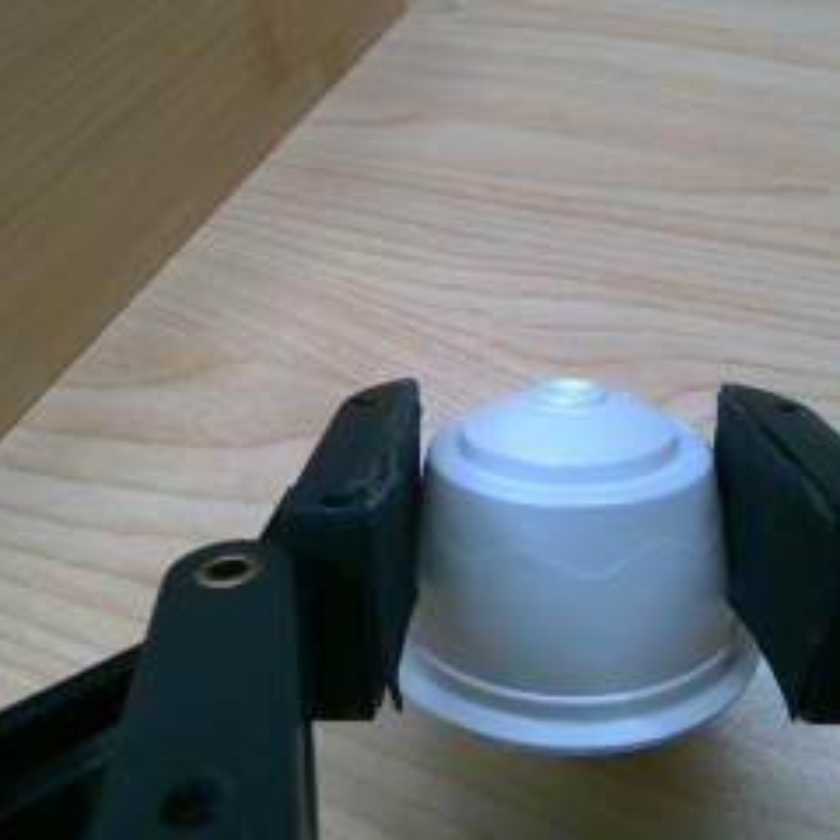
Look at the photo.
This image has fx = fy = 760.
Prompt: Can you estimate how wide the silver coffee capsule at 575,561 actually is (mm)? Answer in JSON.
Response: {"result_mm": 34}

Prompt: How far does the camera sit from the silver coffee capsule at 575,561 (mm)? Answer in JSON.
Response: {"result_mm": 75}

